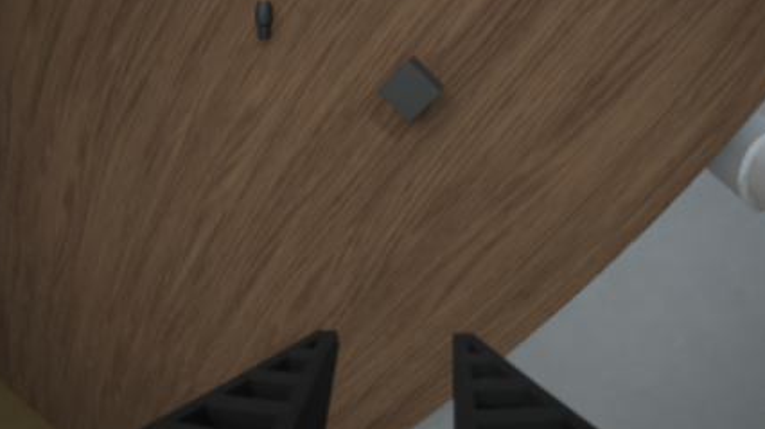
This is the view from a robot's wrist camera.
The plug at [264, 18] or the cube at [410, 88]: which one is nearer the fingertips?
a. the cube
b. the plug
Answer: a. the cube
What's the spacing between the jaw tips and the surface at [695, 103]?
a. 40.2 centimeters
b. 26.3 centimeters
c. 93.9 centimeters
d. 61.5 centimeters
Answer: a. 40.2 centimeters
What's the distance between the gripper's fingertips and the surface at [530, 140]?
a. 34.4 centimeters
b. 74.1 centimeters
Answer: a. 34.4 centimeters
